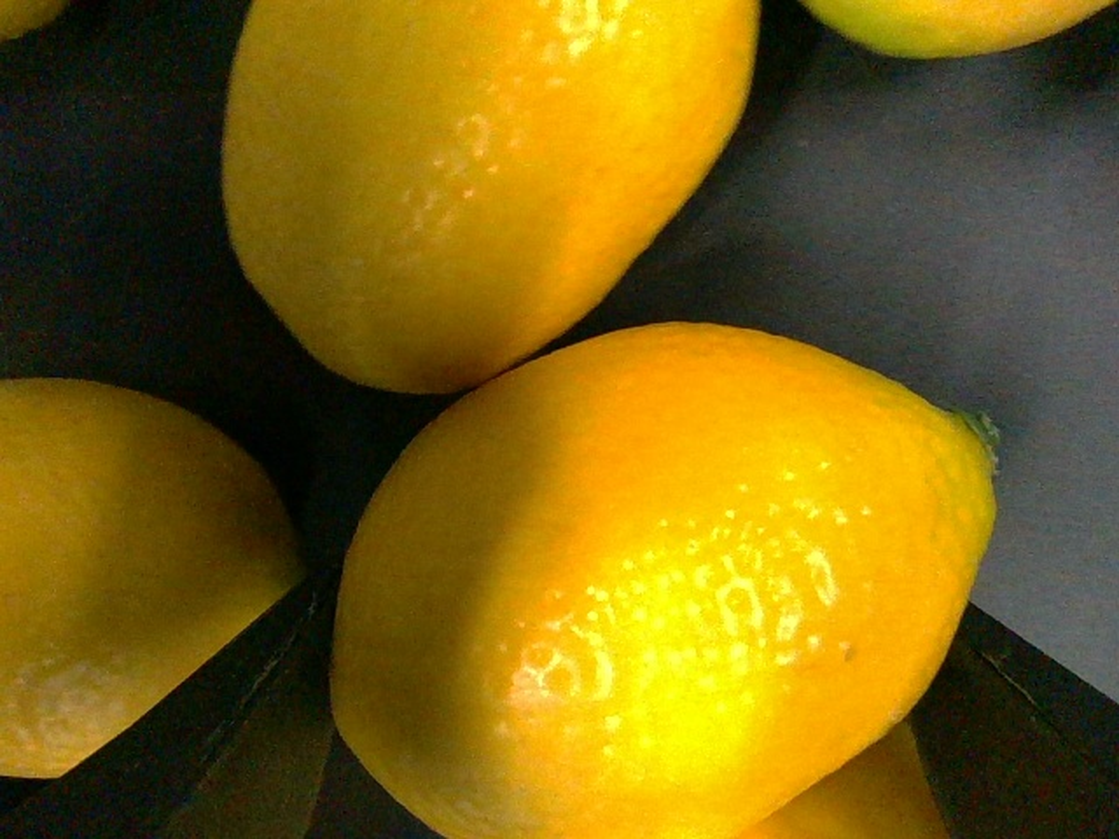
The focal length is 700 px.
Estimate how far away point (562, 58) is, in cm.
6.3
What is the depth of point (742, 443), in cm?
6.6
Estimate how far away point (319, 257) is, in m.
0.074
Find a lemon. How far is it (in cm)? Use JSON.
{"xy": [701, 525], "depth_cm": 6.3}
